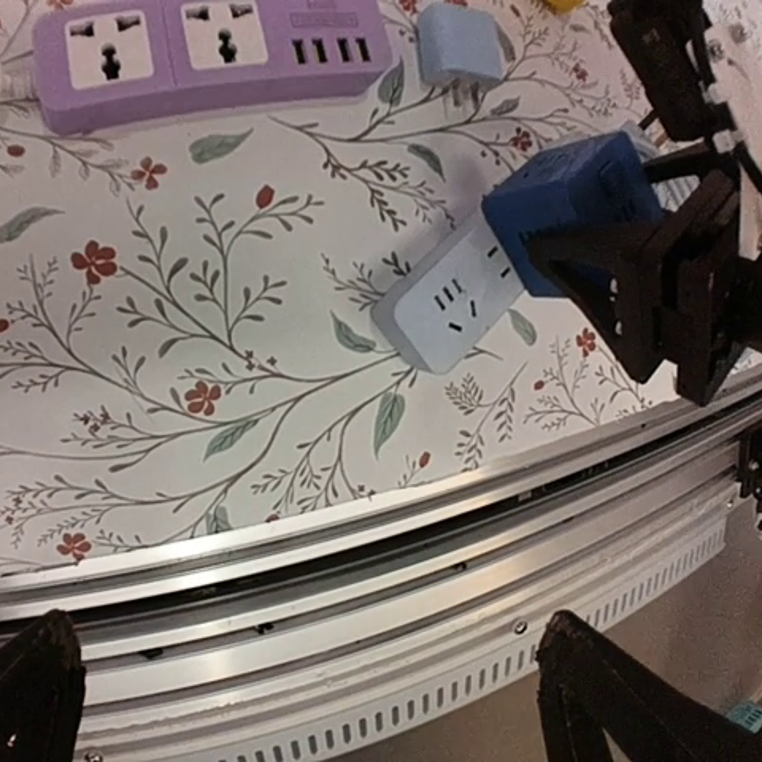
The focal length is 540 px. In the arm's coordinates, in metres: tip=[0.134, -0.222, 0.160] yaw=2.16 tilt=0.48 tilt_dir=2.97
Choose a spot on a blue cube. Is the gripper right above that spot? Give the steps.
Blue cube: at (575, 208)
Spot straight below the gripper: (193, 458)
Error right in the picture ≈ 0.141 m
Error up in the picture ≈ 0.110 m
Picture right, in the arm's axes = (cos(yaw), sin(yaw)) = (cos(2.16), sin(2.16)) = (-0.556, 0.831)
Picture up, in the arm's axes = (-sin(yaw), cos(yaw)) = (-0.831, -0.556)
Move = error right · picture right + error up · picture up = 0.141 · (-0.556, 0.831) + 0.110 · (-0.831, -0.556) = (-0.170, 0.056) m
New position = tip + move = (0.134, -0.222) + (-0.170, 0.056) = (-0.036, -0.166) m
Length of the move = √((-0.170)² + 0.056²) = 0.179 m
Lined up (within 0.02 m)? 0.179 ≥ 0.02, so no
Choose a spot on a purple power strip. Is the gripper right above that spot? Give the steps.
Purple power strip: at (203, 54)
Spot straight below the gripper: (193, 458)
Error right in the picture ≈ -0.001 m
Error up in the picture ≈ 0.175 m
Picture right, in the arm's axes = (cos(yaw), sin(yaw)) = (cos(2.16), sin(2.16)) = (-0.556, 0.831)
Picture up, in the arm's axes = (-sin(yaw), cos(yaw)) = (-0.831, -0.556)
Move = error right · picture right + error up · picture up = -0.001 · (-0.556, 0.831) + 0.175 · (-0.831, -0.556) = (-0.145, -0.098) m
New position = tip + move = (0.134, -0.222) + (-0.145, -0.098) = (-0.011, -0.320) m
Length of the move = √((-0.145)² + (-0.098)²) = 0.175 m
Lined up (within 0.02 m)? 0.175 ≥ 0.02, so no
